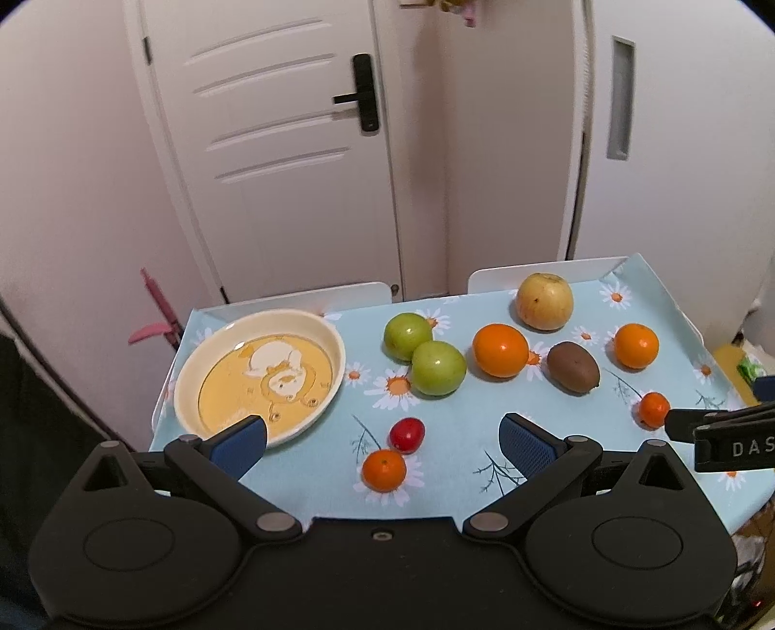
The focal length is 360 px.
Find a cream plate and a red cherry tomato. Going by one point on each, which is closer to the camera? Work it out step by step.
Cream plate: at (275, 366), depth ≈ 41.3 cm
Red cherry tomato: at (407, 434), depth ≈ 31.1 cm
Compare the depths: 31.1 < 41.3
Closer: red cherry tomato
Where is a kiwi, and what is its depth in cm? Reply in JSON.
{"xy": [571, 366], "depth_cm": 33.3}
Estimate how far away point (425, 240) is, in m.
1.39
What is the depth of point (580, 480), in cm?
7.4
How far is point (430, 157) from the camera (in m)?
1.16
